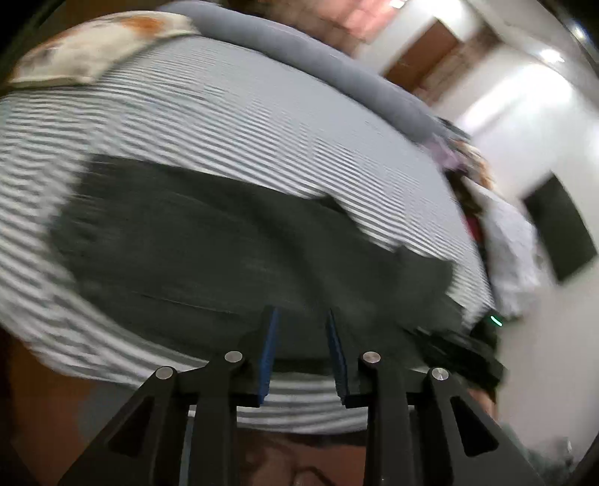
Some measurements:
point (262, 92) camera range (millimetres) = 476
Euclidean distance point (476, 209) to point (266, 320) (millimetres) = 2220
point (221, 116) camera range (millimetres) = 353
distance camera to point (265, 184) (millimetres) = 330
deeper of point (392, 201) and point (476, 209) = point (476, 209)
